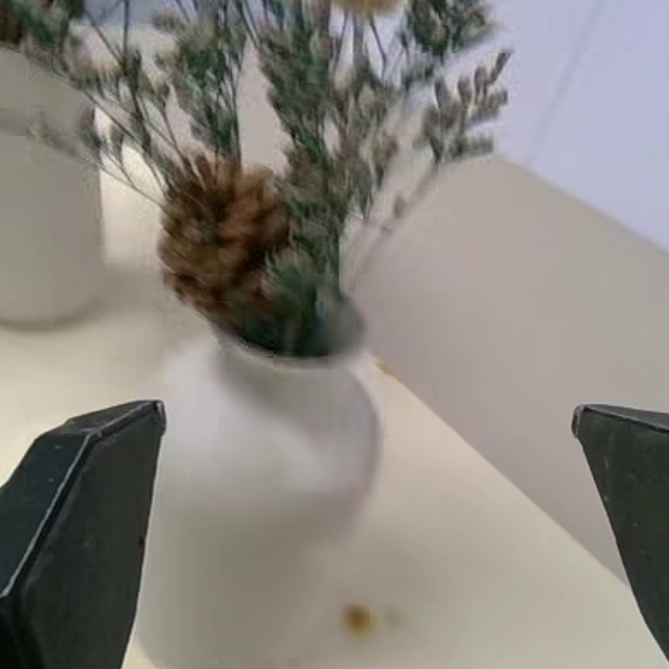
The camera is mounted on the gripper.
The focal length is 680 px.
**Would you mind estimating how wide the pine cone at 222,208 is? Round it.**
My estimate is 3 cm.

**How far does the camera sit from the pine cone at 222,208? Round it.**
The camera is 19 cm from the pine cone at 222,208.

